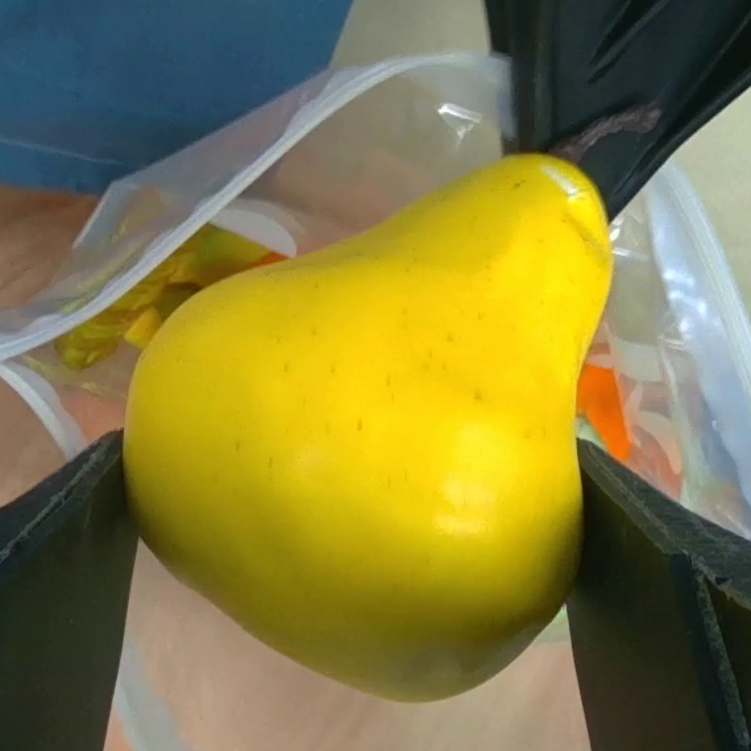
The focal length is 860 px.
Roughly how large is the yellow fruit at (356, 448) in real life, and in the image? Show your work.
Real span: about 6.9 cm
Opposite edges: (329, 678), (383, 221)
Apparent span = sqrt((383 - 329)^2 + (678 - 221)^2) = 460 px
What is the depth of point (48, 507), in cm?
10.8
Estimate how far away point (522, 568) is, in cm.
11.5
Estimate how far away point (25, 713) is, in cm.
9.5
